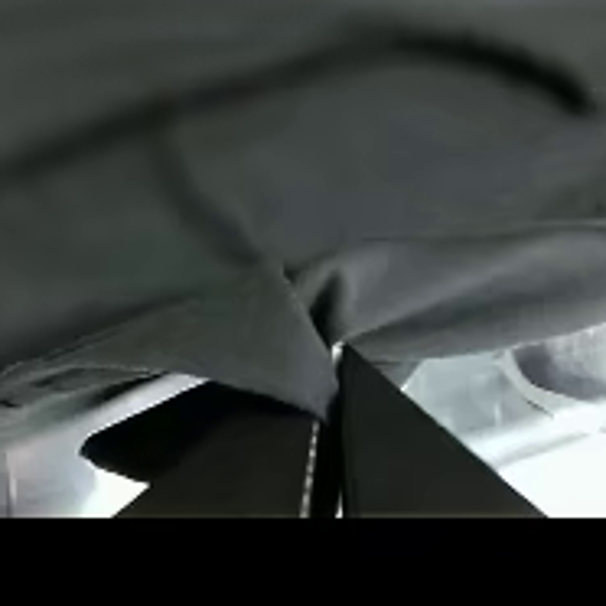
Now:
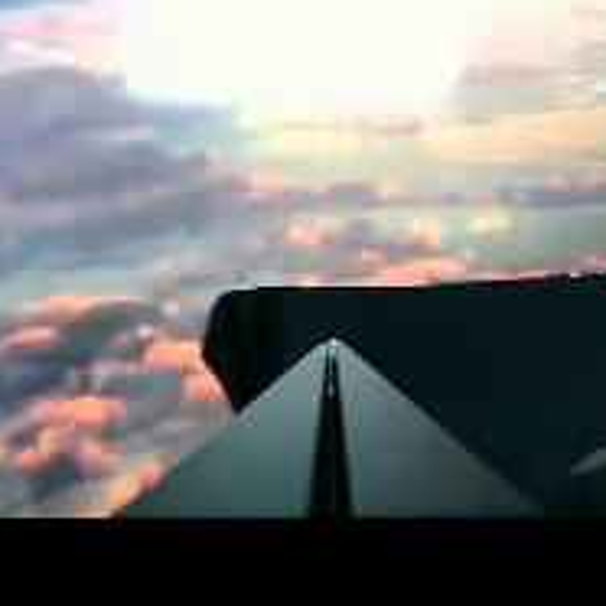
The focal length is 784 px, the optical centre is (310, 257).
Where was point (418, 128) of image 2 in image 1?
out of view
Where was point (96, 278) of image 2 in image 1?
out of view
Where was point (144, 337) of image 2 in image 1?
out of view
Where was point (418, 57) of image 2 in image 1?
out of view
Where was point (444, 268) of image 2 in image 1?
out of view
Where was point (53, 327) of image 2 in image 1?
out of view
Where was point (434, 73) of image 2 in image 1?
out of view
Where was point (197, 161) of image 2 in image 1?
out of view
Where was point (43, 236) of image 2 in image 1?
out of view
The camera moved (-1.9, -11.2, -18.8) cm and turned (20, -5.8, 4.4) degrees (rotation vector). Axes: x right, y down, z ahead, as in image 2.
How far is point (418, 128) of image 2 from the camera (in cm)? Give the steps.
Match in image 1: out of view, so can't triangulate
Depth by eye ≈ 47.9 cm
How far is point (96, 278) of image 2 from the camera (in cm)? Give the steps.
Match in image 1: out of view, so can't triangulate
Depth by eye ≈ 41.8 cm
